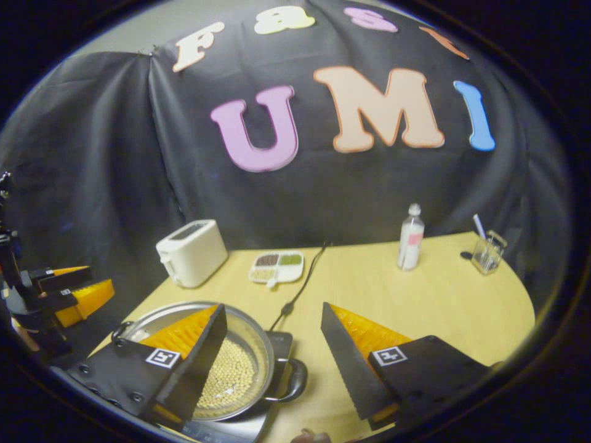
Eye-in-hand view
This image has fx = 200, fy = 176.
Input: Please report how much more distance separates the camera from pixel [266, 95] than from the cooktop seen at [280, 341]. I need it in cm.
Output: 22.9 centimeters farther.
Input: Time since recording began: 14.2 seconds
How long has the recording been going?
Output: 14.2 seconds
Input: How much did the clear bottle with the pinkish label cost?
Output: I can't tell its price from the photo.
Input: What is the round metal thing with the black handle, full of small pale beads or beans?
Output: It is a cooking pot or pan.
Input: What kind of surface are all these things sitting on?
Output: They are on a light wood-coloured table.
